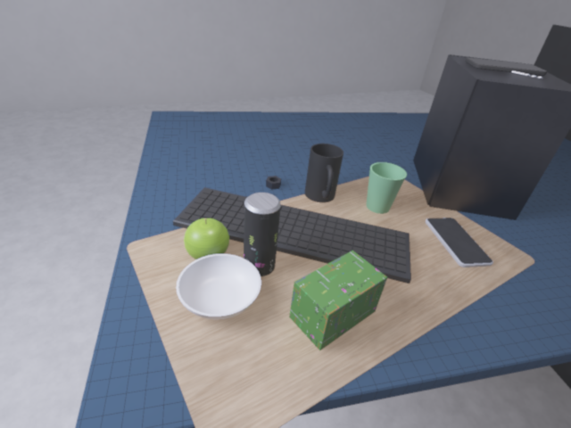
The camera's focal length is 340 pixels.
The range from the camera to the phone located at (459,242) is 0.667 metres.
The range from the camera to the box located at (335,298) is 0.440 metres.
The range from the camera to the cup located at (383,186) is 0.694 metres.
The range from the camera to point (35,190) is 2.004 metres.
